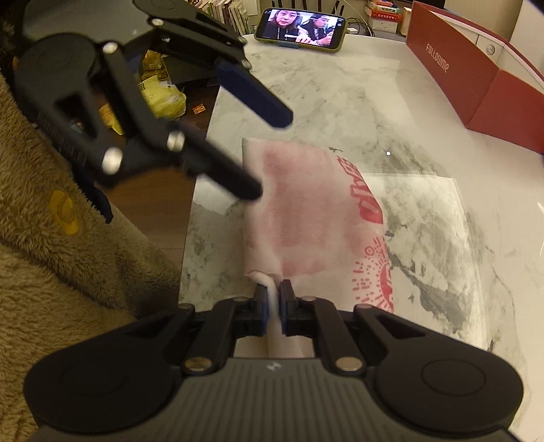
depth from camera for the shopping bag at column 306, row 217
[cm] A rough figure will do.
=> 16 centimeters.
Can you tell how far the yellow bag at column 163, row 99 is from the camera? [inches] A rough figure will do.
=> 47 inches.
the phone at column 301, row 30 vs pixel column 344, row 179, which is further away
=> The phone at column 301, row 30.
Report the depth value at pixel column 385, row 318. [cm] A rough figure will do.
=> 8 centimeters.
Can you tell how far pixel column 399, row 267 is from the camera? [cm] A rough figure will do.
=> 18 centimeters.
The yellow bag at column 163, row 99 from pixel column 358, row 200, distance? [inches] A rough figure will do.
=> 56 inches.
